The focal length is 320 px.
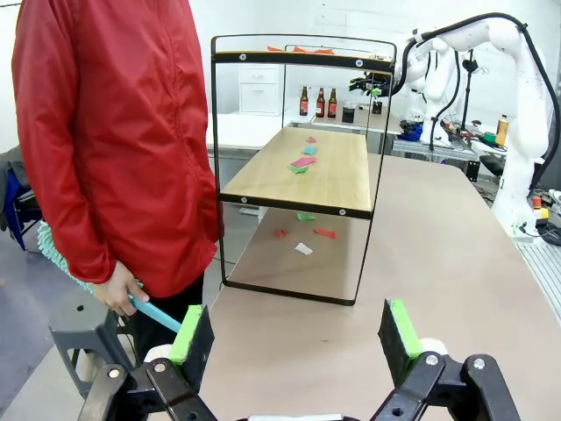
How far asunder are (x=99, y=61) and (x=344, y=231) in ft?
1.844

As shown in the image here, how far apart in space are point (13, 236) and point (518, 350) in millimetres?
2766

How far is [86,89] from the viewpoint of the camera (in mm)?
427

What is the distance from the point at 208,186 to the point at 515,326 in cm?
66.7

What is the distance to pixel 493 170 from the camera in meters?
2.372

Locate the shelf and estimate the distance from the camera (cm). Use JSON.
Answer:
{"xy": [298, 166], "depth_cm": 50.9}

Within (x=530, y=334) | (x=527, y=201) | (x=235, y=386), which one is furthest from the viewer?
(x=527, y=201)

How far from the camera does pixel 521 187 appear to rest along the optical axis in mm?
841

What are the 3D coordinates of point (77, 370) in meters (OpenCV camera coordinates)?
(-0.919, 0.679, 1.075)

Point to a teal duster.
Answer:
[159,313]

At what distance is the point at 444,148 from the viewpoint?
1.918 meters

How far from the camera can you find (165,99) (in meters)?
0.542

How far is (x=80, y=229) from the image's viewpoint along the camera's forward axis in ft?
1.501

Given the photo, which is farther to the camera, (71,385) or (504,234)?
(71,385)

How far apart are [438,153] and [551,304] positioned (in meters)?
1.471

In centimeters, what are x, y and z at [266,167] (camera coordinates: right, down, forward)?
(-3.0, -7.8, 49.9)

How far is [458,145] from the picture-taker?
6.661 ft

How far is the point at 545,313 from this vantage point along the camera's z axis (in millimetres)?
417

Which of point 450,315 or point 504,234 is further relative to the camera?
point 504,234
